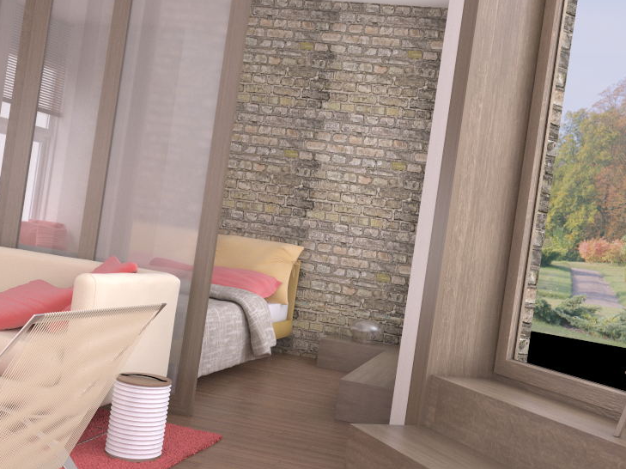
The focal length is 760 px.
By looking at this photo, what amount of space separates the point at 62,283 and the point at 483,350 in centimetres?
220

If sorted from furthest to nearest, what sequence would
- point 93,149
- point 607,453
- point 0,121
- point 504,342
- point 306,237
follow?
point 306,237
point 0,121
point 93,149
point 504,342
point 607,453

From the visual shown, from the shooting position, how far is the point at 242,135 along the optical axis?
7.12m

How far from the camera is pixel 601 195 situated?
10.7ft

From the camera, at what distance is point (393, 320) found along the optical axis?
6685 millimetres

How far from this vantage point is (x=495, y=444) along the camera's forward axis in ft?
10.2

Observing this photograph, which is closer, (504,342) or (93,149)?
(504,342)

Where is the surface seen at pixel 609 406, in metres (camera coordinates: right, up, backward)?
(1.19, -0.69, -3.04)

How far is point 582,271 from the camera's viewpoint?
10.8 ft

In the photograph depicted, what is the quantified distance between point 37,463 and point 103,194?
230cm

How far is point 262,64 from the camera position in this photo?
7.11 meters

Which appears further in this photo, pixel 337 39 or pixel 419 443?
pixel 337 39

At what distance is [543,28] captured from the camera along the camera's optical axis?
3694mm

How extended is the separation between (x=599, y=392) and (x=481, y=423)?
0.50 metres

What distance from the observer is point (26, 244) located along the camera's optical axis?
4452 millimetres

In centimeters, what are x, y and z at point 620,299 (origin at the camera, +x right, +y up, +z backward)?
(125, -26, -308)

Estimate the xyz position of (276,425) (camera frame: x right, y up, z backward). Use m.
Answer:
(-0.20, -1.04, -4.15)

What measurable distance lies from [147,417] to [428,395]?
1290mm

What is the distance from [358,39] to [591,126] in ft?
12.6

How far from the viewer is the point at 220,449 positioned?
11.6 ft

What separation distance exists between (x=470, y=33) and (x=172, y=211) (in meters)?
1.82

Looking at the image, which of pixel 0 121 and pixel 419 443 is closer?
pixel 419 443

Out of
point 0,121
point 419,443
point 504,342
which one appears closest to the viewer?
point 419,443
